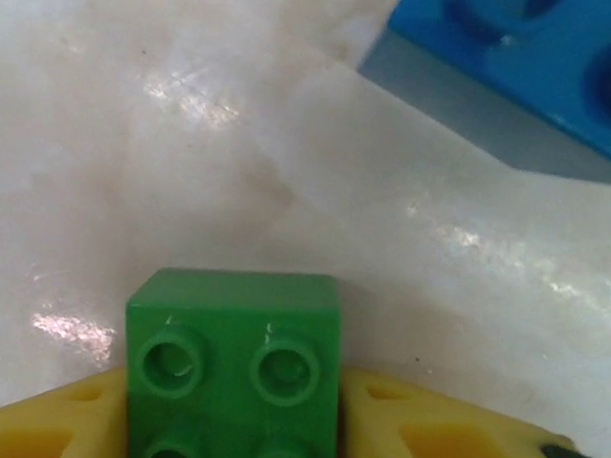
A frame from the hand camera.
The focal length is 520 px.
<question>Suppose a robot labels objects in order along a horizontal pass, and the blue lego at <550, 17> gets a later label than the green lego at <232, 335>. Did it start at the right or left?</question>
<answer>left</answer>
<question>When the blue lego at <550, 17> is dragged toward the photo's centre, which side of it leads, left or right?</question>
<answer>left</answer>
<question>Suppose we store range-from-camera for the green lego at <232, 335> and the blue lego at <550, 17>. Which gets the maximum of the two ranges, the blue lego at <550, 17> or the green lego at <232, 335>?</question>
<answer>the green lego</answer>
